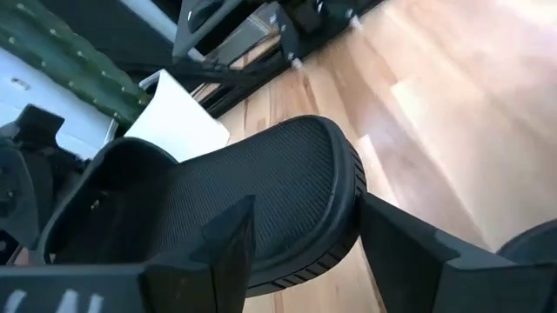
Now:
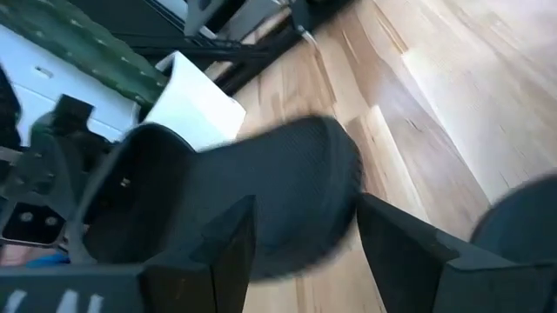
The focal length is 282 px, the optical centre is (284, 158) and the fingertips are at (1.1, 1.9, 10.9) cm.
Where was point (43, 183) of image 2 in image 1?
[2, 202]
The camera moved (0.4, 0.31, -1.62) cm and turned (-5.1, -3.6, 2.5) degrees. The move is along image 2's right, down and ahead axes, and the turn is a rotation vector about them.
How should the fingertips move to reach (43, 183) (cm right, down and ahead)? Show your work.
In image 1: (2, 202)
Lens distortion: too large to triangulate
Depth by eye ≈ 17.9 cm
Right of the camera ≈ -15.5 cm
Down from the camera ≈ 1.6 cm
From the fingertips = (right, down, depth) - fingertips = (-15.5, 1.6, 17.9) - (1.1, 1.9, 10.9) = (-16.6, -0.3, 7.0) cm
Between the fingers? no
